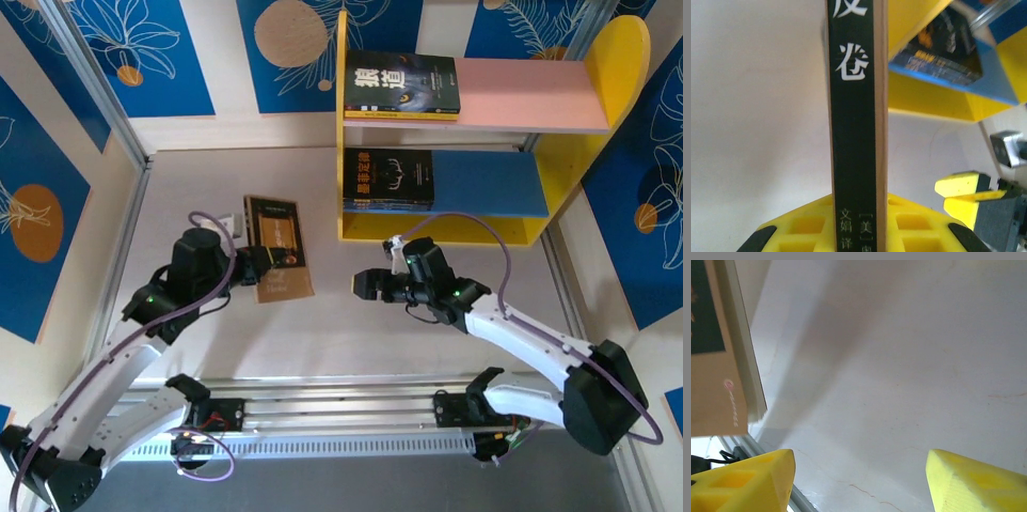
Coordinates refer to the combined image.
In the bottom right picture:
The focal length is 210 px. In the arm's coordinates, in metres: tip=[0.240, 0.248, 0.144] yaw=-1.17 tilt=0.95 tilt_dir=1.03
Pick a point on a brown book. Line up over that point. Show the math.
Brown book: at (714, 376)
Going straight down, the gripper lands at: (950, 449)
Gap right in the picture ≈ -0.114 m
Gap up in the picture ≈ 0.053 m
Picture right, in the arm's axes = (cos(yaw), sin(yaw)) = (cos(-1.17), sin(-1.17)) = (0.390, -0.921)
Picture up, in the arm's axes = (-sin(yaw), cos(yaw)) = (0.921, 0.390)
Move = gap right × picture right + gap up × picture up = -0.114 × (0.390, -0.921) + 0.053 × (0.921, 0.390) = (0.004, 0.126) m
Target = tip + move = (0.240, 0.248) + (0.004, 0.126) = (0.244, 0.374) m
Distance to move = √(0.004² + 0.126²) = 0.126 m
Lined up before the move (within 0.02 m)? 0.126 ≥ 0.02, so no
